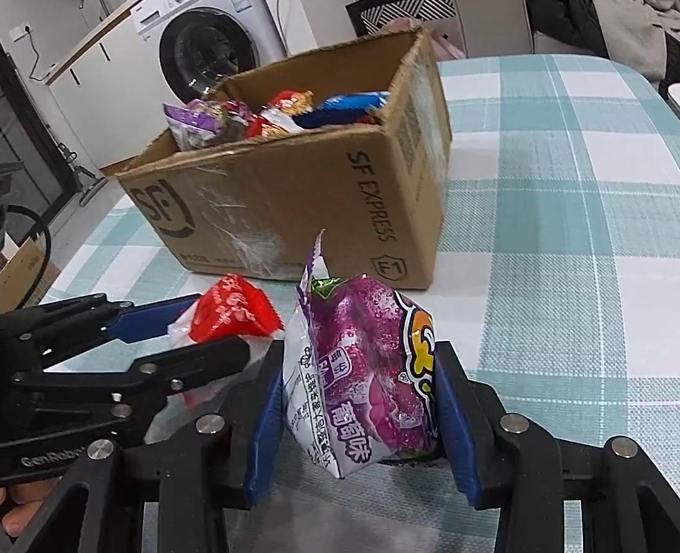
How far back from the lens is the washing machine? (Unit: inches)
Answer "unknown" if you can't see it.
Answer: 49.4
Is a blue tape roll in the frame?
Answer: no
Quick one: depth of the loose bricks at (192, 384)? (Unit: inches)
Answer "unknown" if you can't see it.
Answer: unknown
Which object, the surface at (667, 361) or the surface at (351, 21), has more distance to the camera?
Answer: surface at (351, 21)
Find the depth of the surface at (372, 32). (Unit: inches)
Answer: 57.7
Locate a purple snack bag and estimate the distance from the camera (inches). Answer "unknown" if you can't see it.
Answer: (368, 377), 3.7 inches
